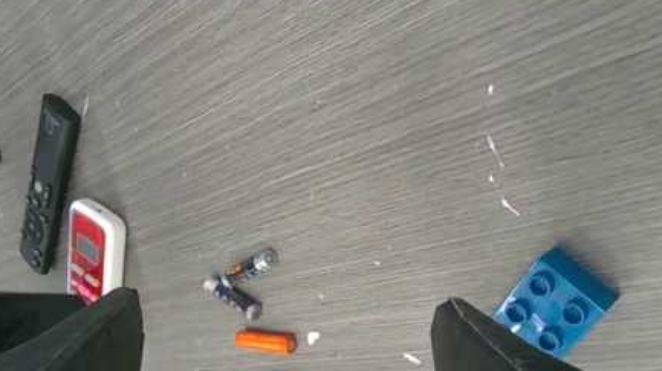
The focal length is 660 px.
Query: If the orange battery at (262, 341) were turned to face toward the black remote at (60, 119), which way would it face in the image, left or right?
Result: Left.
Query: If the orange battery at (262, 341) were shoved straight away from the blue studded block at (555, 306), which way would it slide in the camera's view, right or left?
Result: Left.
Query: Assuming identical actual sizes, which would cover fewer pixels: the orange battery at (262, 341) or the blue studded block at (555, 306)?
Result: The orange battery.
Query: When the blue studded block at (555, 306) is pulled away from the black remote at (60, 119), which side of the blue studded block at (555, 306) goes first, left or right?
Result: Right.
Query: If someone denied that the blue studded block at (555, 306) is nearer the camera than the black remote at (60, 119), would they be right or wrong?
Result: Wrong.
